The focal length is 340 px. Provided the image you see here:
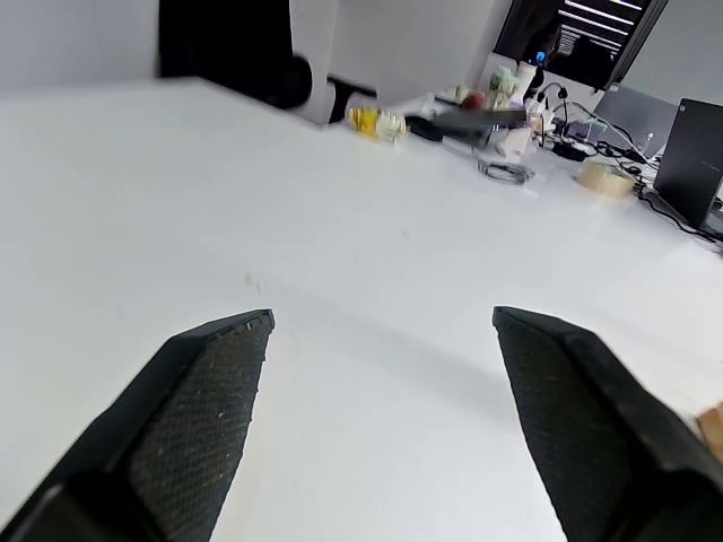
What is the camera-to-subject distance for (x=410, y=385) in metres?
0.204

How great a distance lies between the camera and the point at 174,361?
0.064 m

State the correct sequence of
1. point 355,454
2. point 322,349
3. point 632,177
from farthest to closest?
1. point 632,177
2. point 322,349
3. point 355,454

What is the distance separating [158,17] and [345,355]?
1.393 metres

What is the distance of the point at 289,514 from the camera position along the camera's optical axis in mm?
137

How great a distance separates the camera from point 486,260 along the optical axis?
1.197ft

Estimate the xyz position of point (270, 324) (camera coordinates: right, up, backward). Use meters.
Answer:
(-0.030, -0.009, -0.101)

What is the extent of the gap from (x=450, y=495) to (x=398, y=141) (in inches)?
24.48

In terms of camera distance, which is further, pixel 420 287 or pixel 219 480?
pixel 420 287

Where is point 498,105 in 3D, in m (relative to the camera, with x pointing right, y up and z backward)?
(0.355, 0.538, -0.980)

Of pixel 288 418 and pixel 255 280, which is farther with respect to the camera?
pixel 255 280

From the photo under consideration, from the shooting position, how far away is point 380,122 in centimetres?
58.9

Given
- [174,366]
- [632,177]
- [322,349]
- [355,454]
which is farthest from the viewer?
[632,177]

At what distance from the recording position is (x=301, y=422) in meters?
0.168

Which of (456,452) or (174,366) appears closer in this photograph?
(174,366)

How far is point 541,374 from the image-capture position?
0.074 meters

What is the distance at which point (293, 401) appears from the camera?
17.5cm

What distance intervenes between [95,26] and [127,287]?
1168 mm

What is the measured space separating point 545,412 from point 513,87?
1125mm

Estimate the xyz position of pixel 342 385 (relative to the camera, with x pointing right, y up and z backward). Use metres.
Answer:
(-0.017, -0.051, -0.191)

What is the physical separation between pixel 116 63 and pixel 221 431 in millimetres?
1367

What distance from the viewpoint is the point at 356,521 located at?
0.465ft

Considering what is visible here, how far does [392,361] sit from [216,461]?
0.504 feet
